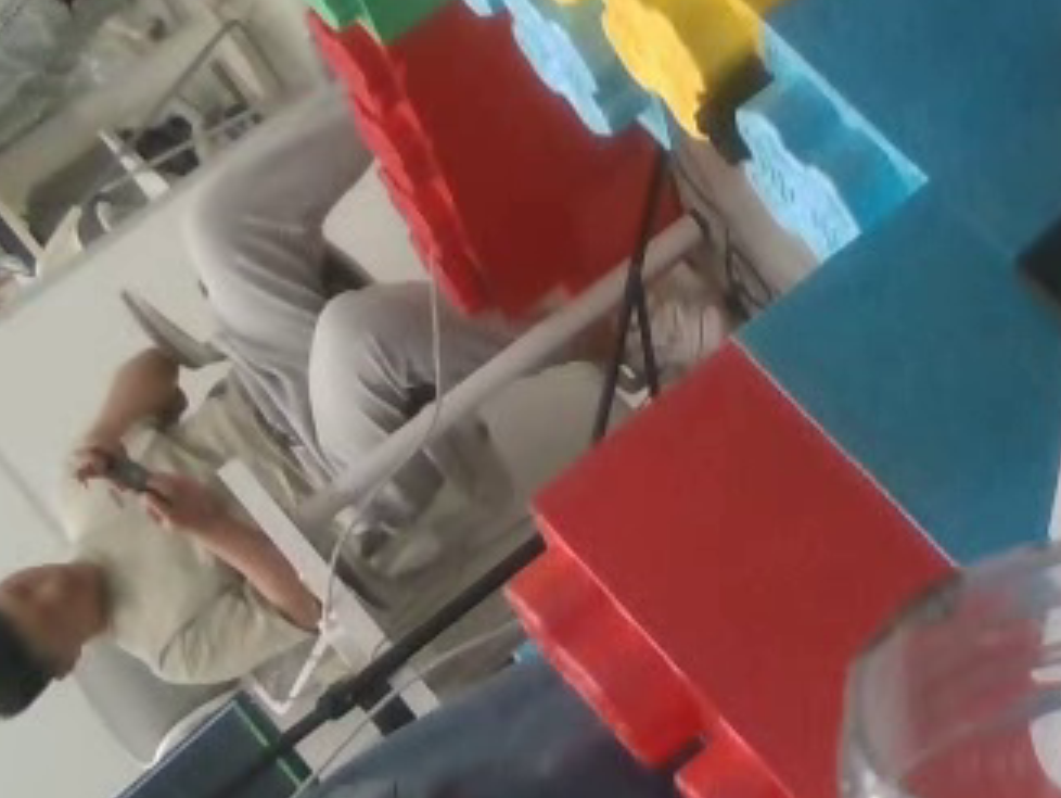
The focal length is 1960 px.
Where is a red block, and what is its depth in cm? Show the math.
Pixel: (724, 561)
Endpoints: (621, 734), (881, 493)
Size in the image = sqrt((881 - 621)^2 + (734 - 493)^2) = 355 px
Actual size ≈ 18.7 cm
Distance = focal length * actual size / size in the image = 1960 * 18.7 / 355 = 103.2 cm
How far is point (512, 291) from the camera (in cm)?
238.7
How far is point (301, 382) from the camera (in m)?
2.763
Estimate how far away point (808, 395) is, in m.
1.056
